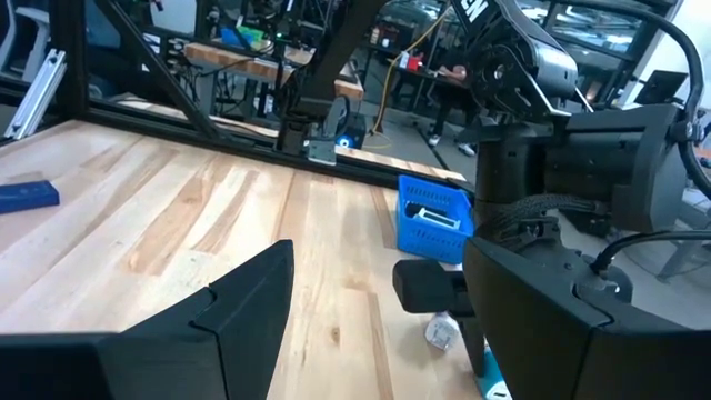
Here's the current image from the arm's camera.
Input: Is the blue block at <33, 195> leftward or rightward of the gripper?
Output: left
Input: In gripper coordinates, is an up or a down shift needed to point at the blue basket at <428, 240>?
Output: down
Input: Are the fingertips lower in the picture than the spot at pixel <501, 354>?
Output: no
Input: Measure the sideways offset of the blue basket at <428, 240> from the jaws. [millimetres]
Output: 89 millimetres to the right
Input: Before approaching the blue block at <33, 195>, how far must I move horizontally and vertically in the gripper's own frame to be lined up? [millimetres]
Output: 349 millimetres to the left; 75 millimetres down
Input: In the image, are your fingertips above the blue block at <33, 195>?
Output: no
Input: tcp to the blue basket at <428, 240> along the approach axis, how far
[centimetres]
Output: approximately 33.7 centimetres
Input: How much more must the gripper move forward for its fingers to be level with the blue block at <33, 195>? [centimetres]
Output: approximately 25.7 centimetres
